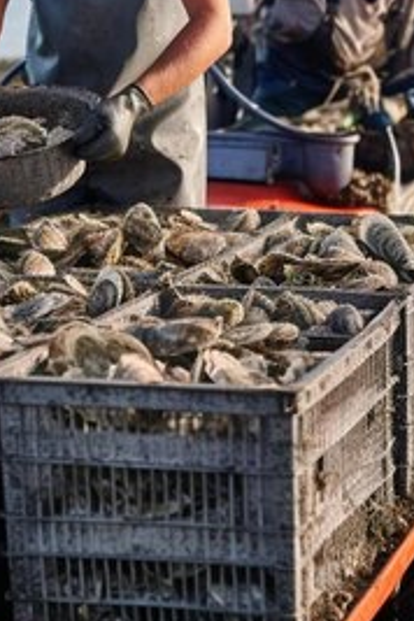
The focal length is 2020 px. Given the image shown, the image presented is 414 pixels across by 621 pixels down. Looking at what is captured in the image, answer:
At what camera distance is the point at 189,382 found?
368 cm

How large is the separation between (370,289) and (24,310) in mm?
758

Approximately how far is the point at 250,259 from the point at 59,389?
1494mm

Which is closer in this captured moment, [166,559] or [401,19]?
[166,559]

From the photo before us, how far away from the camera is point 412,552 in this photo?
13.5 feet

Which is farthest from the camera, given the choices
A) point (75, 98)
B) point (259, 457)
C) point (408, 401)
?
point (75, 98)

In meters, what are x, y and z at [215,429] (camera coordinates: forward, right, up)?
(3.46, 0.01, -0.20)

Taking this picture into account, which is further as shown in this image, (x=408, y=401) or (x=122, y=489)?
(x=408, y=401)

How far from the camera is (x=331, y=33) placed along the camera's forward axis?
25.3 feet

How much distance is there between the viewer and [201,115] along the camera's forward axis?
19.5 feet

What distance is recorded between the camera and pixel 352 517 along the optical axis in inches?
152

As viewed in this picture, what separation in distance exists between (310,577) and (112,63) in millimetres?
2439

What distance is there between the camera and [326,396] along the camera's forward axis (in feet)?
12.0

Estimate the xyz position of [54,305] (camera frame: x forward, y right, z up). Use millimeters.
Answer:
(4349, -328, 10)

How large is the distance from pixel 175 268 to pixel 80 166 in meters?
0.36

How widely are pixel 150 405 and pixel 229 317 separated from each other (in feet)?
2.52

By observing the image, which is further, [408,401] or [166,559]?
[408,401]

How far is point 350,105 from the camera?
25.7 feet

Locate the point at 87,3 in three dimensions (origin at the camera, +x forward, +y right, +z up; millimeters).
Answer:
(5556, -332, 852)

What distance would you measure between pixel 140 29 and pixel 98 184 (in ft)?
1.63

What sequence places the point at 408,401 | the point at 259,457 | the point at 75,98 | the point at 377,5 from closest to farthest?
the point at 259,457, the point at 408,401, the point at 75,98, the point at 377,5

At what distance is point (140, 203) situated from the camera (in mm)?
5529

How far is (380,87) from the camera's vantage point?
8.01 metres
